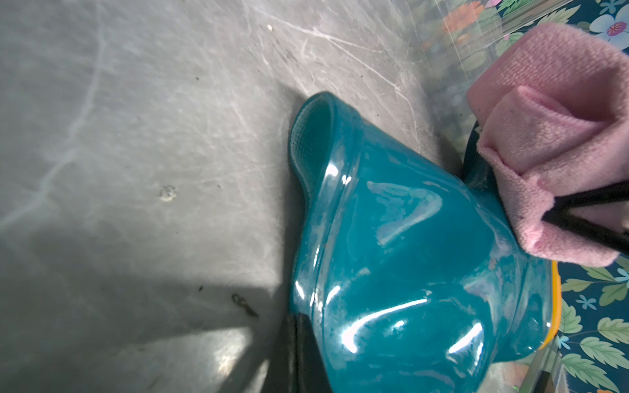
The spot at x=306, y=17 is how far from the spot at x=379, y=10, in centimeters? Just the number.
9.6
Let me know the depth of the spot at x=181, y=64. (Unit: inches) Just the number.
3.3
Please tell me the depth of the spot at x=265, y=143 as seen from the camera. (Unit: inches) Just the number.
4.0
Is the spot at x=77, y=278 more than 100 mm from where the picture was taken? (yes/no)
no
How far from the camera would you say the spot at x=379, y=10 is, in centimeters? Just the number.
19.3
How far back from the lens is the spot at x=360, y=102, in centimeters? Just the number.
15.6
